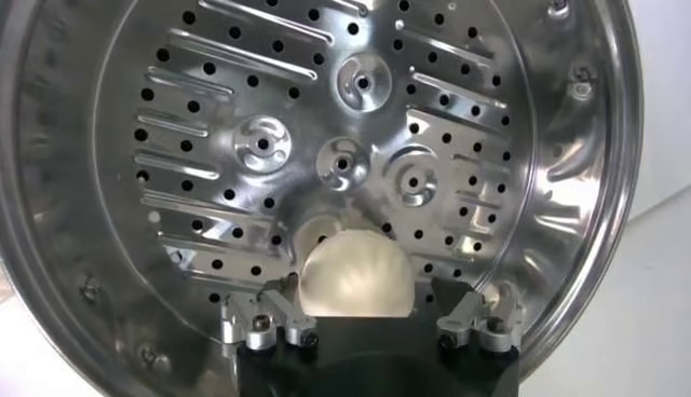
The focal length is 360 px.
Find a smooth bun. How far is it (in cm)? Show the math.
Position in the image: (355, 276)
Endpoints: (300, 273), (415, 273)
Span in pixels = 415 - 300 = 115 px
Real span ≈ 7.7 cm
Distance = focal length · real span / span in pixels = 360 · 7.7 / 115 = 24.1 cm
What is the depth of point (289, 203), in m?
0.227
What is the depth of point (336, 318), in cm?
16.4
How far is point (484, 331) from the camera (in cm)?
14.8
